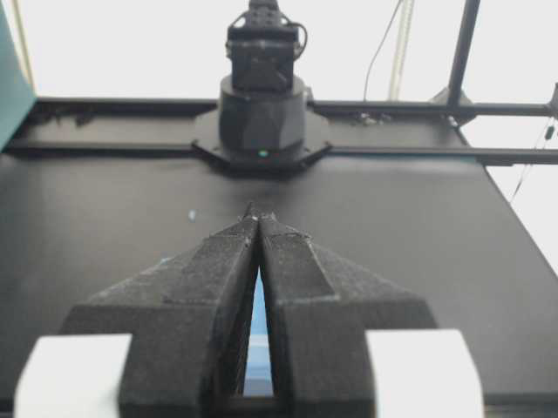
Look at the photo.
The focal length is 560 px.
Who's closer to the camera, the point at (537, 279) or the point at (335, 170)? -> point at (537, 279)
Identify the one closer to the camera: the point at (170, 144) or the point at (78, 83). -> point at (170, 144)
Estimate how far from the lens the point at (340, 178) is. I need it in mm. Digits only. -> 685
